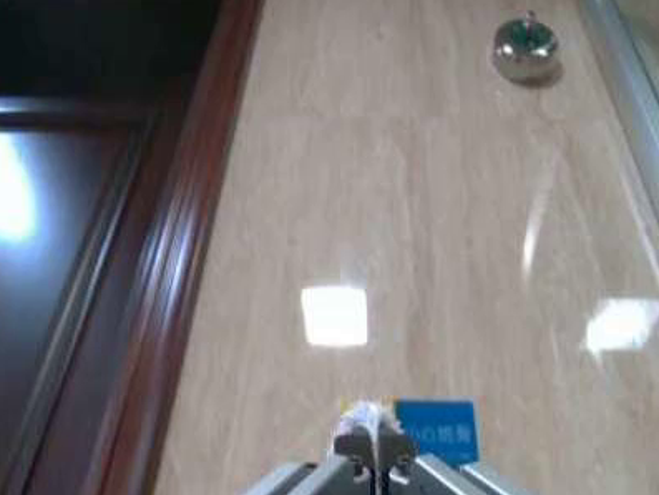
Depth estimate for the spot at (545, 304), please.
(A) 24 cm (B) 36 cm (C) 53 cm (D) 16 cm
(C) 53 cm
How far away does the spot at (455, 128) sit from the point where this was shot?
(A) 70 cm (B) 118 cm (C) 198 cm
(A) 70 cm
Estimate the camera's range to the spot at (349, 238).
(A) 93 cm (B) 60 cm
(B) 60 cm
